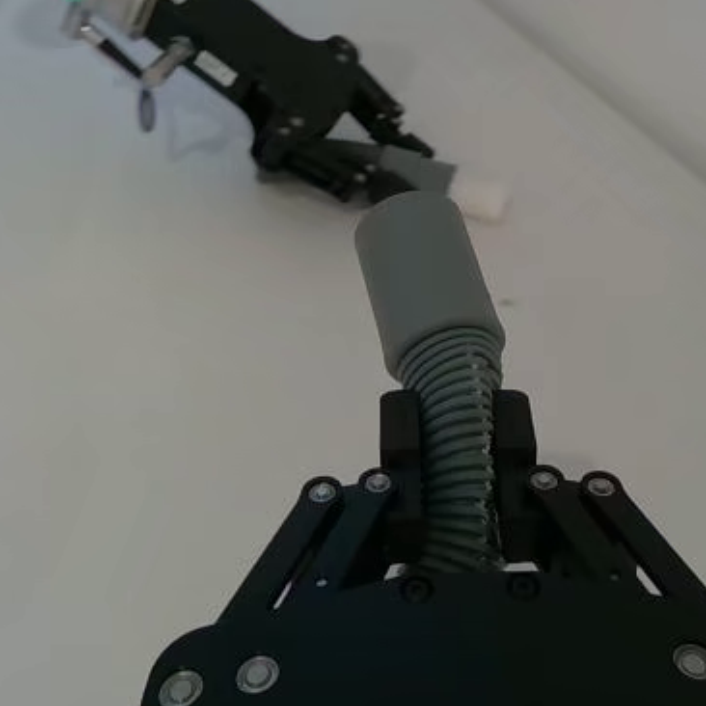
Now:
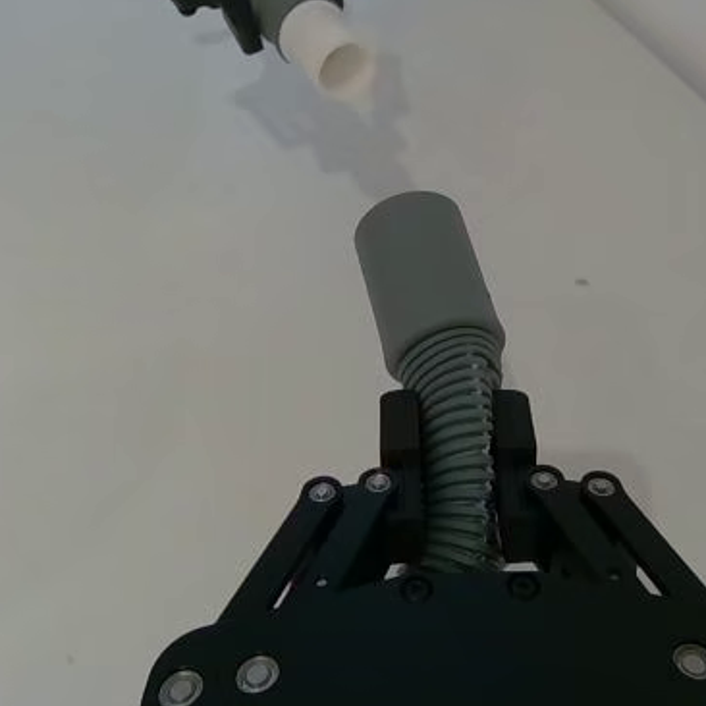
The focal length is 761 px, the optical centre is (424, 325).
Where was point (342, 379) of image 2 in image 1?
[256, 419]
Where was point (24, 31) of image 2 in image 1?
out of view
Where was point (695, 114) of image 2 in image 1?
[603, 122]
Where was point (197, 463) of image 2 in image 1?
[103, 525]
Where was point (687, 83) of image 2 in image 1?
[594, 91]
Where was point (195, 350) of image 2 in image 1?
[96, 401]
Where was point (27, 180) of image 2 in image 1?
out of view
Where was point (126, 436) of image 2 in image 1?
[22, 502]
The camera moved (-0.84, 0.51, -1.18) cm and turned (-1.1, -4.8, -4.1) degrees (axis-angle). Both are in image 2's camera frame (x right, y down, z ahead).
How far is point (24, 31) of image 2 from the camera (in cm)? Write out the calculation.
In image 1: out of view, so can't triangulate
Estimated depth ≈ 43.6 cm
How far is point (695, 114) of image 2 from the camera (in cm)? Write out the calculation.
In image 1: (603, 122)
Lens distortion: small
With the camera's turn undone = (603, 122) rotated by (1.1, 4.8, 4.1) degrees = (688, 117)
Parallax in x = 688 - 695 = -7 px, too small to triangulate
Estimated depth ≈ 44.7 cm
